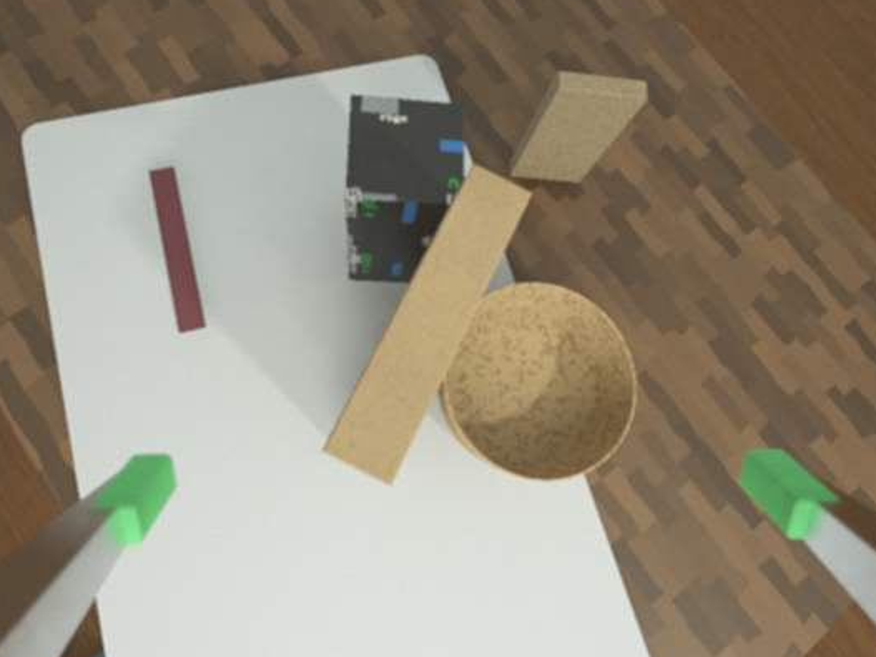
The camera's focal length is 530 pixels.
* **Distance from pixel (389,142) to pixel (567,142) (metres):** 0.158
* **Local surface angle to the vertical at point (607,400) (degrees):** 6
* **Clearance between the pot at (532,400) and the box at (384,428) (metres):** 0.004
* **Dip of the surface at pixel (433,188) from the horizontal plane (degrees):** 0
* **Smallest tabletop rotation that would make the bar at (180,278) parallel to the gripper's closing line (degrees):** 75
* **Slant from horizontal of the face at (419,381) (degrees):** 0
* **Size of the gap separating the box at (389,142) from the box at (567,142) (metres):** 0.071
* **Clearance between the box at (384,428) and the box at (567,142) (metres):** 0.120
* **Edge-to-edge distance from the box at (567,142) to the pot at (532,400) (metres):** 0.102
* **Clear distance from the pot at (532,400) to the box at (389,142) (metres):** 0.034
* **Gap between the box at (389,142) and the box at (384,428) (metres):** 0.010
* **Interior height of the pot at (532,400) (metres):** 0.045
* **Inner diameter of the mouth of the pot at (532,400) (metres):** 0.116
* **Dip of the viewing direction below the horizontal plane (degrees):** 75
